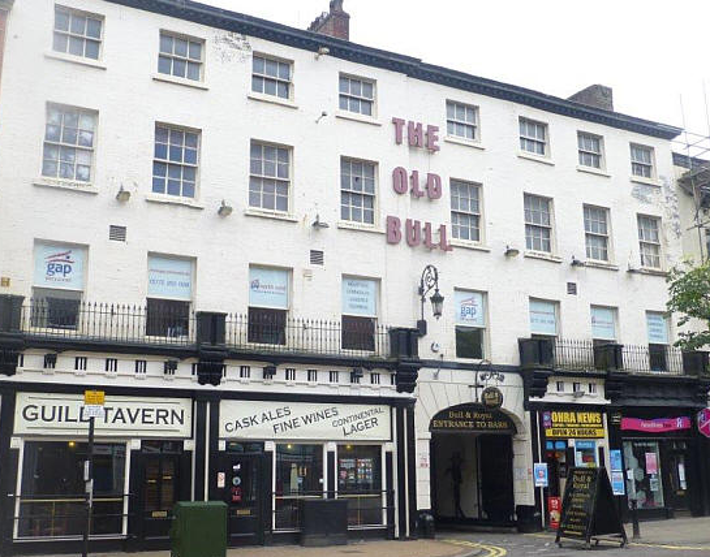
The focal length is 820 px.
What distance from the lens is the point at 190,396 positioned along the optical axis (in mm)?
19870

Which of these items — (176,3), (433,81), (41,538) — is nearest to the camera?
(41,538)

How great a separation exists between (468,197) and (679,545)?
1180 centimetres

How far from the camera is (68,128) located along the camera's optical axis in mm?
20475

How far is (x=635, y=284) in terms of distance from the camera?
93.4 ft

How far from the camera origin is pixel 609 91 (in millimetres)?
30535

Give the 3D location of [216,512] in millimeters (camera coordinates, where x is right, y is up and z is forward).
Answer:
(-2459, -4165, 14664)

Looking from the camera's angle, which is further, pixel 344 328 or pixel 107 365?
pixel 344 328

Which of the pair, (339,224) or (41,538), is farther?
(339,224)

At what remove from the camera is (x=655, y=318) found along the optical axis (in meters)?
28.9

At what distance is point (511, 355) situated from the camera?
25.1m

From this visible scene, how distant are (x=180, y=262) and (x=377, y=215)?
6.06 m

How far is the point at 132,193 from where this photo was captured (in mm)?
20601

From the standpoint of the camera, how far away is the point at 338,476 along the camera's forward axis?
21.5 meters

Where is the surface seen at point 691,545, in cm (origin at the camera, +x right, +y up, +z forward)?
(787, -626, 1916)

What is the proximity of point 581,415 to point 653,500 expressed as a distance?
4227 millimetres

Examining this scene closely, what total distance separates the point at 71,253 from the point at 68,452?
471cm

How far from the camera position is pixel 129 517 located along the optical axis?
61.5 ft

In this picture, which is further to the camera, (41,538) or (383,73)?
(383,73)

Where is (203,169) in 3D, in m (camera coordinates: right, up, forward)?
(-3.99, 2.87, 21.65)

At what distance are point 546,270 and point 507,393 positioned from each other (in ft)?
14.9

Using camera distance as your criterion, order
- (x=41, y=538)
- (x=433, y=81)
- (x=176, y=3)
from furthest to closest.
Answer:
1. (x=433, y=81)
2. (x=176, y=3)
3. (x=41, y=538)

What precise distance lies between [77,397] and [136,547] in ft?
11.9
